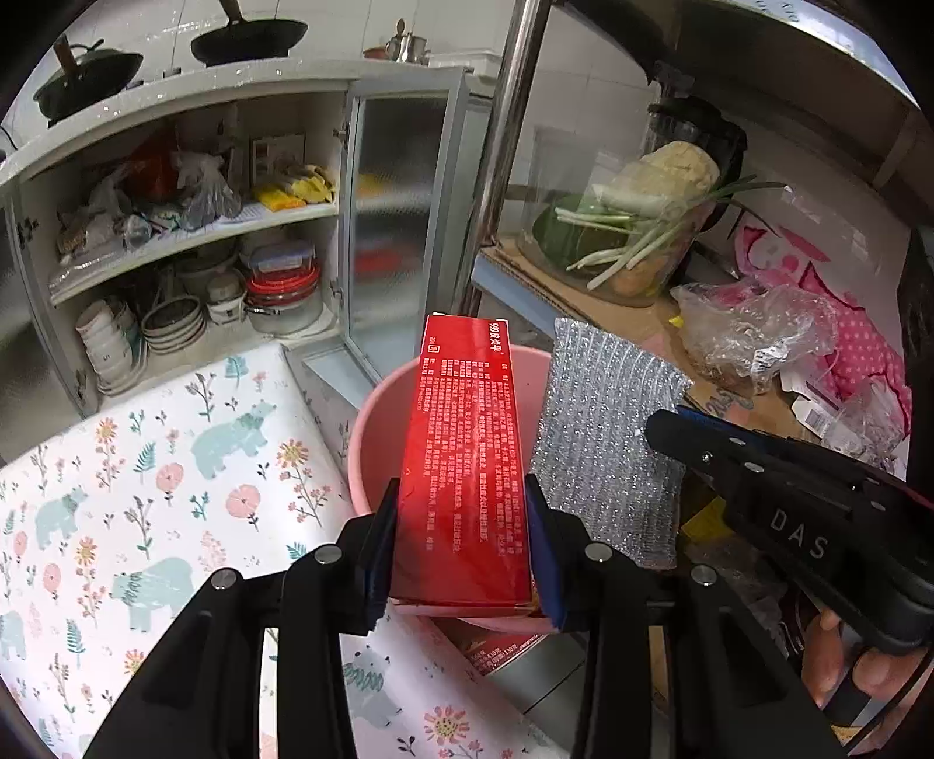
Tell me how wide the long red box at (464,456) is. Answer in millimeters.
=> About 41 mm.
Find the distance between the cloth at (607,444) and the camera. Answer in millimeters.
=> About 169 mm.
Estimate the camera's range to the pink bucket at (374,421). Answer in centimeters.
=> About 22.7 cm.
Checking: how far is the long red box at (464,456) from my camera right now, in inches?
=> About 4.8 in.
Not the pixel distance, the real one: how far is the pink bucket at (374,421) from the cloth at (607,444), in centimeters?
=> About 14.2 cm.
